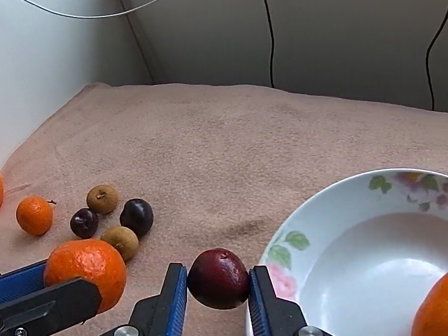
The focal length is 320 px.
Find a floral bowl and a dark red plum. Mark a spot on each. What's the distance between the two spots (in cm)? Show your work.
Floral bowl: at (340, 199), depth: about 17.9 cm
Dark red plum: at (218, 278), depth: about 11.2 cm
Offset across the image: about 7.9 cm
Depth offset = 17.9 - 11.2 = 6.7 cm
Total distance = sqrt(offset across the image^2 + depth offset^2) = sqrt(7.9^2 + 6.7^2) = 10.4 cm
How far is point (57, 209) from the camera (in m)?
0.285
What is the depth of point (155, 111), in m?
0.351
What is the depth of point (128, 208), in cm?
23.1
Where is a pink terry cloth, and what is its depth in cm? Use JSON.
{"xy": [263, 138], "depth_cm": 27.6}
